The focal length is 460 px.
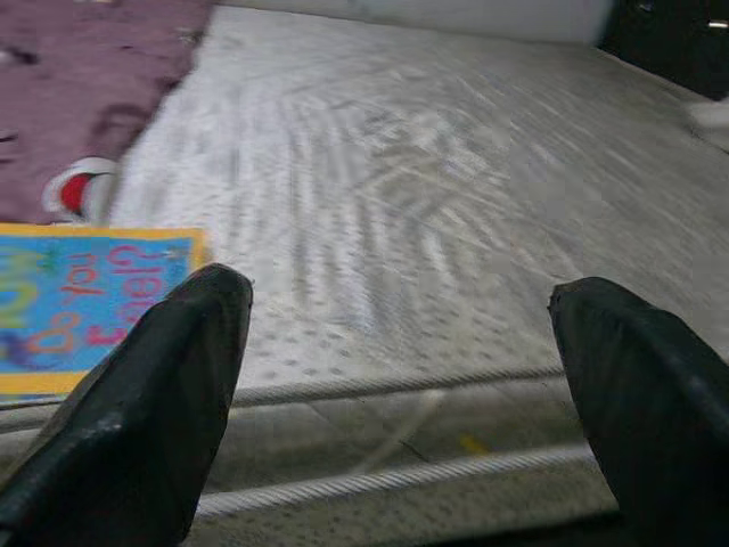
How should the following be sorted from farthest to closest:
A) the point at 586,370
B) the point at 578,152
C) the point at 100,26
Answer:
the point at 100,26
the point at 578,152
the point at 586,370

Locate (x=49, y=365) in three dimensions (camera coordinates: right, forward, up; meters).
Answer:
(-0.207, 0.299, -0.063)

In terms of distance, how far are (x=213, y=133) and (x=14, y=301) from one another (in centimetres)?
36.7

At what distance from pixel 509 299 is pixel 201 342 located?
39.1 cm

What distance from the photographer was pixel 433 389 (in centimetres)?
33.9

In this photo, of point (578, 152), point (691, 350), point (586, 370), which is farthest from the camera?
point (578, 152)

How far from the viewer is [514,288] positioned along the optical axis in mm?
443

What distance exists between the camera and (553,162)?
71.2 centimetres

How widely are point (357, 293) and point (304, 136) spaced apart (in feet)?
1.122

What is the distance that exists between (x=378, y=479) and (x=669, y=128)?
0.991m

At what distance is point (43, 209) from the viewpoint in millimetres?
404

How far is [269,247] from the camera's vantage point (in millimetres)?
443

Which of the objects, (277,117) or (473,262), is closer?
(473,262)

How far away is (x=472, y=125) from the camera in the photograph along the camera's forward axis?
0.786 m

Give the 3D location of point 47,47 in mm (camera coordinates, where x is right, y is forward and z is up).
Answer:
(-515, 741, 355)

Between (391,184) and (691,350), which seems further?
(391,184)

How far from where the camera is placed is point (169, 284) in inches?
14.63

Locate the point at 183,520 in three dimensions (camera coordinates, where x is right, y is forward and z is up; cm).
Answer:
(-2.8, 7.0, -3.8)

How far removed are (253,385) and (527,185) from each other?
0.474m

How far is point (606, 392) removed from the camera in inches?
3.19

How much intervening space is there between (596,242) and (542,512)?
0.297 metres

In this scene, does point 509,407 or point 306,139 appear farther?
point 306,139

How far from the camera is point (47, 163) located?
44.4 centimetres
